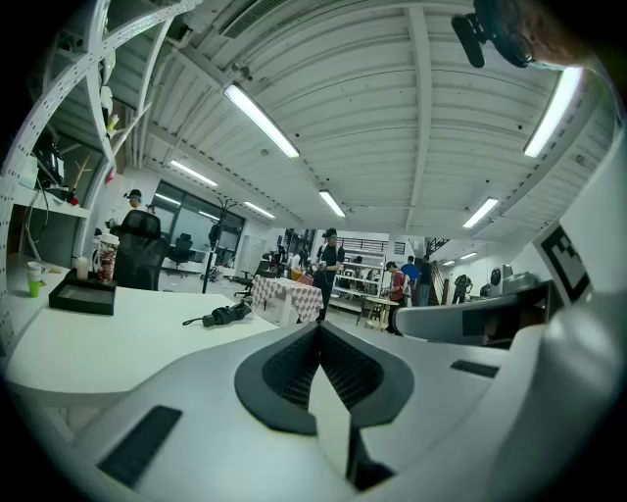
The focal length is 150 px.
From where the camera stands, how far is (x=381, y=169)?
2.237 meters

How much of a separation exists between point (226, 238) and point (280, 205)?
87.85 inches

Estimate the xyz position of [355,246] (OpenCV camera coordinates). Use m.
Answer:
(1.370, -0.108, 5.058)

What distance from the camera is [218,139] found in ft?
6.670

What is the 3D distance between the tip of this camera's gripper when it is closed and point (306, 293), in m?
1.806

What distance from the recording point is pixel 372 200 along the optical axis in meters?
3.329

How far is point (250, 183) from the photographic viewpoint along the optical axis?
11.778 ft

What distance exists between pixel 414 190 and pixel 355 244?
298.8 cm

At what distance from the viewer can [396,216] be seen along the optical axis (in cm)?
375.8

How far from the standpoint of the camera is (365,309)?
325.8 cm

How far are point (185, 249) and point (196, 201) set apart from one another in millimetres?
1563

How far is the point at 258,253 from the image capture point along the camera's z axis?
5316 millimetres

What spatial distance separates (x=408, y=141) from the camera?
1.541m

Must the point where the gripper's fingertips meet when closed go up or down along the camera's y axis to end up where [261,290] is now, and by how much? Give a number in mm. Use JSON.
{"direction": "down", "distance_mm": 519}

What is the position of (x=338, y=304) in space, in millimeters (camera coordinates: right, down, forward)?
(652, 1581, 4089)

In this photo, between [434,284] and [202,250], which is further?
[434,284]

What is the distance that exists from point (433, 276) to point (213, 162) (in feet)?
27.383

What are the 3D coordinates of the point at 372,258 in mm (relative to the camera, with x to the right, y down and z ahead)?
(1723, 264, 4309)

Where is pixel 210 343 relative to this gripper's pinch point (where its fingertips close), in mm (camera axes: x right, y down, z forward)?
(-322, 227, 231)

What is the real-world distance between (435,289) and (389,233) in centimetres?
352.1

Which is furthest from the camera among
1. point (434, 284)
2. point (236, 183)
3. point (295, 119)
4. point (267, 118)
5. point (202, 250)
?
point (434, 284)

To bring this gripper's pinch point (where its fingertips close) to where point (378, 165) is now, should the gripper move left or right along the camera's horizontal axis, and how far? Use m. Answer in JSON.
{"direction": "right", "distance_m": 1.036}

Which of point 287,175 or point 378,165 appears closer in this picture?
point 378,165

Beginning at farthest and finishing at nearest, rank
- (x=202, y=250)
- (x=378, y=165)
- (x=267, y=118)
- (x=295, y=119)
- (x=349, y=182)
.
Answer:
(x=202, y=250) > (x=349, y=182) > (x=378, y=165) > (x=295, y=119) > (x=267, y=118)

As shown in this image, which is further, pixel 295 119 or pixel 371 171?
pixel 371 171

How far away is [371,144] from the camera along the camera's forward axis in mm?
1789

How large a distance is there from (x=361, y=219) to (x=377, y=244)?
3.492 ft
